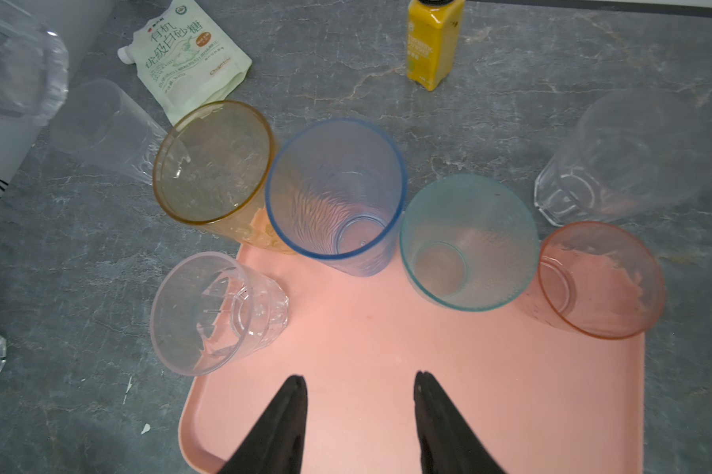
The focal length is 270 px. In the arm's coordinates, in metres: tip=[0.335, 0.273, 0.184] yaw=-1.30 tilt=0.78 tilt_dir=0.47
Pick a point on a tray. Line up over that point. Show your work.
Tray: pixel (522, 390)
Going straight down, the gripper lands at: (388, 345)
Gap right in the picture ≈ 0.114 m
Gap up in the picture ≈ -0.033 m
Picture right, in the arm's axes = (cos(yaw), sin(yaw)) = (cos(-1.30), sin(-1.30)) = (0.267, -0.964)
Picture up, in the arm's axes = (-sin(yaw), cos(yaw)) = (0.964, 0.267)
Move = gap right × picture right + gap up × picture up = 0.114 × (0.267, -0.964) + (-0.033) × (0.964, 0.267) = (-0.001, -0.119) m
Target = tip + move = (0.335, 0.273) + (-0.001, -0.119) = (0.334, 0.154) m
Length of the move = √((-0.001)² + (-0.119)²) = 0.119 m
Already lined up (within 0.02 m)? 0.119 ≥ 0.02, so no
